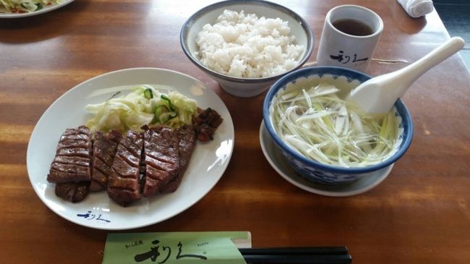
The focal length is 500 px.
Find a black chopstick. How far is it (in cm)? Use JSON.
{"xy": [296, 251], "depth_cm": 48.7}
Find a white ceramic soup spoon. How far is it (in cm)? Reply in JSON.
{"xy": [400, 80], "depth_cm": 53.4}
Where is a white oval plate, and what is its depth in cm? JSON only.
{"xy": [100, 201], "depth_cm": 52.1}
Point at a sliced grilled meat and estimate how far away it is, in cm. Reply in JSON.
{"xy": [126, 170], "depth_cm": 52.5}
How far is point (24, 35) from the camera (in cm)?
73.9
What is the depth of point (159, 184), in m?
0.516
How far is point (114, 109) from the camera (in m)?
0.585
